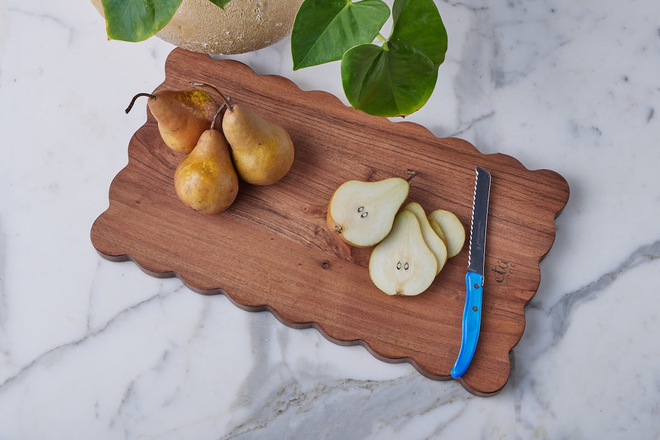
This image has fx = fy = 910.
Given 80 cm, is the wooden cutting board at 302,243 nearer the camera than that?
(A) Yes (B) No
B
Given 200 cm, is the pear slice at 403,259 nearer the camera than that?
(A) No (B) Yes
B
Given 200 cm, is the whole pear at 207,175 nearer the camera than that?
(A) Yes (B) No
A
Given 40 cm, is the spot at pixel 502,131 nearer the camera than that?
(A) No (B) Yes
A
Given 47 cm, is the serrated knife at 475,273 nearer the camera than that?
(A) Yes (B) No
B
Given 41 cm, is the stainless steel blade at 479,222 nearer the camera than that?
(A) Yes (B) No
B
